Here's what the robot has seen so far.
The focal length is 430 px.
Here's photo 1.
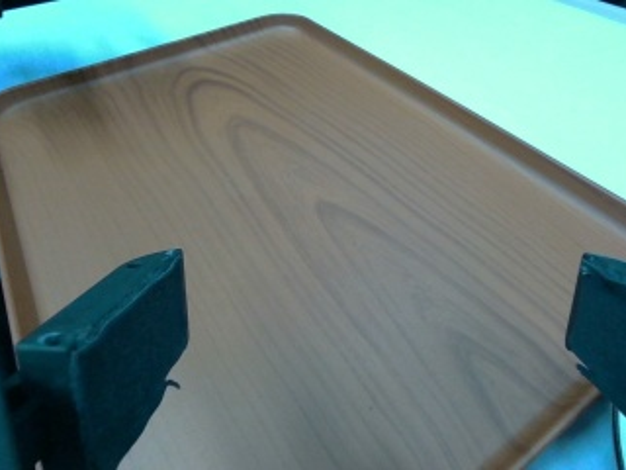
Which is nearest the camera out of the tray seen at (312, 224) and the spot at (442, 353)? spot at (442, 353)
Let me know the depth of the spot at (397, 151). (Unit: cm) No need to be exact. 26
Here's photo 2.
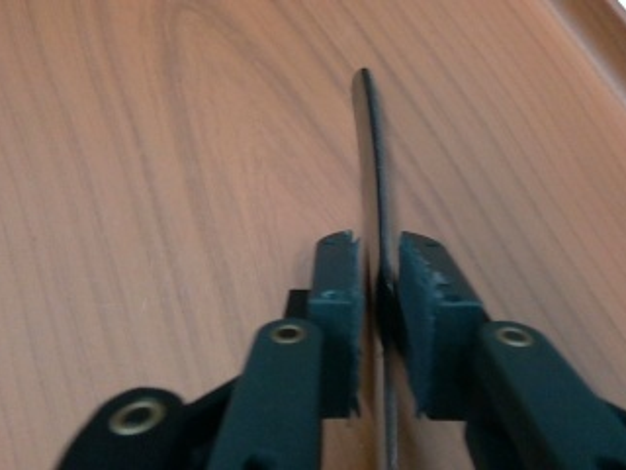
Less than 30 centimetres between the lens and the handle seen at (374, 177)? yes
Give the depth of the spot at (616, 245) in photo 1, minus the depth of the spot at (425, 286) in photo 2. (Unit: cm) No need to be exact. 12
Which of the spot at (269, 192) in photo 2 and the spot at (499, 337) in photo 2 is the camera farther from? spot at (269, 192) in photo 2
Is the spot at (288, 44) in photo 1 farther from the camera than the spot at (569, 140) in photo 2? yes
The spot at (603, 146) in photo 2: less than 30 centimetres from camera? yes
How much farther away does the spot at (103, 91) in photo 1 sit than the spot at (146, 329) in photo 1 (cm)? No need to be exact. 27
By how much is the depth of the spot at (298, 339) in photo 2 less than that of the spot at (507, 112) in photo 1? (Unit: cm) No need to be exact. 22
